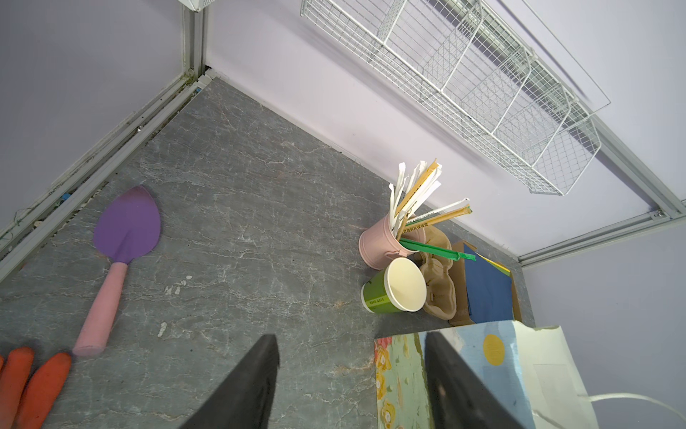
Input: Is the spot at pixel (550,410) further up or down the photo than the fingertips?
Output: down
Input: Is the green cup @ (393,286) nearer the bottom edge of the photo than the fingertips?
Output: no
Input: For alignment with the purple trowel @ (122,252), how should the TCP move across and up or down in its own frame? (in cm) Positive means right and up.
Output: -31.1, -11.1
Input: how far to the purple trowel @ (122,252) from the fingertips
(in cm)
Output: 39.6
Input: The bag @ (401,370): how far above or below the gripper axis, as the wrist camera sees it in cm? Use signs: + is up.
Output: -30.5
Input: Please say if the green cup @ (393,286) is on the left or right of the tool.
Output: right
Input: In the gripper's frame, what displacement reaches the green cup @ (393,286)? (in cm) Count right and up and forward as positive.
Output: 8.4, -20.5, 25.4
